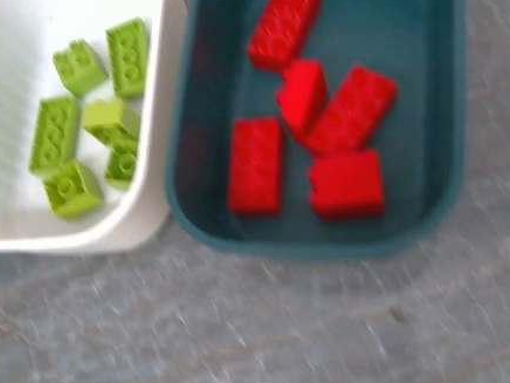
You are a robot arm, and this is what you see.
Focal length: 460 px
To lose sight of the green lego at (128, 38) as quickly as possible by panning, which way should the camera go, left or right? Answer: Right
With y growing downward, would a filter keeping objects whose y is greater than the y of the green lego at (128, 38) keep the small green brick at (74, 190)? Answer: Yes
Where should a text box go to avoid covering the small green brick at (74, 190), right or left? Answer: Right
